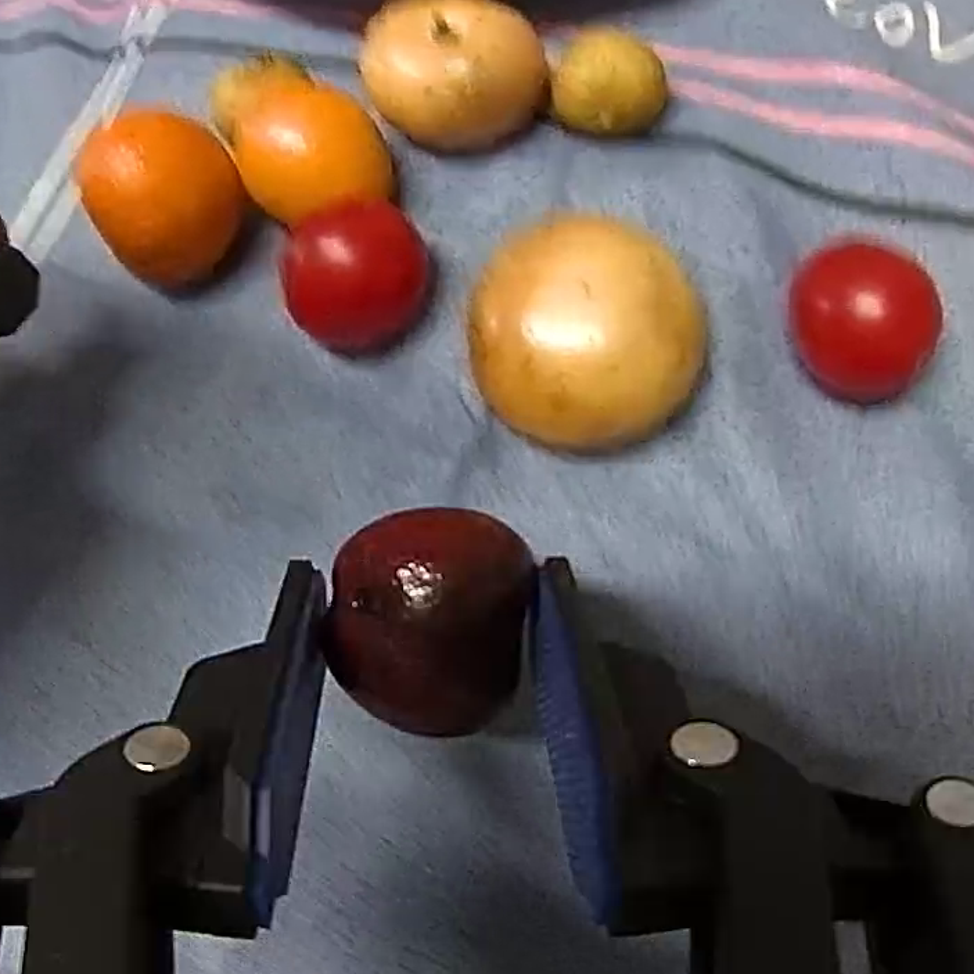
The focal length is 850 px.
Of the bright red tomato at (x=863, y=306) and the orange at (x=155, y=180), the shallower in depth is the bright red tomato.
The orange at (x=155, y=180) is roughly 36mm across.
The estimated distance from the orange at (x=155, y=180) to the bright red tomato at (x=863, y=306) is 152mm.
